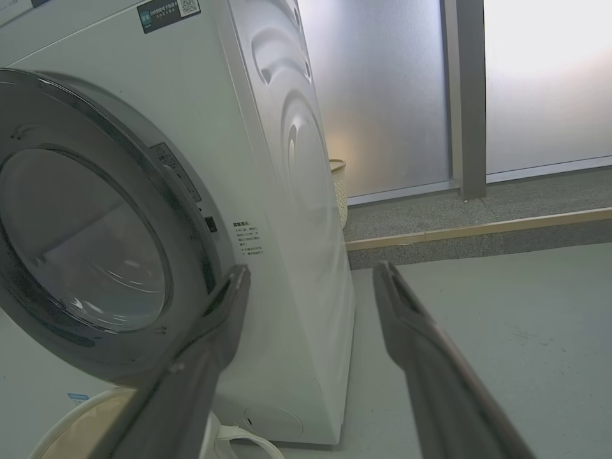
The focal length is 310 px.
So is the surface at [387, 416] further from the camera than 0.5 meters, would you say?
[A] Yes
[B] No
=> A
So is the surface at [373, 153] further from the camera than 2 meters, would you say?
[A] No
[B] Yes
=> A
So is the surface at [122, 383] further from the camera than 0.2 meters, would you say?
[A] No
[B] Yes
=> B
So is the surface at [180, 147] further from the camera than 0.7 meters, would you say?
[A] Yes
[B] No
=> B
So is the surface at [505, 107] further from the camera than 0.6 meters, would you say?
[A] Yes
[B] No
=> A
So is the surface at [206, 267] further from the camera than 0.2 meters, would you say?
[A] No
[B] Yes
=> B
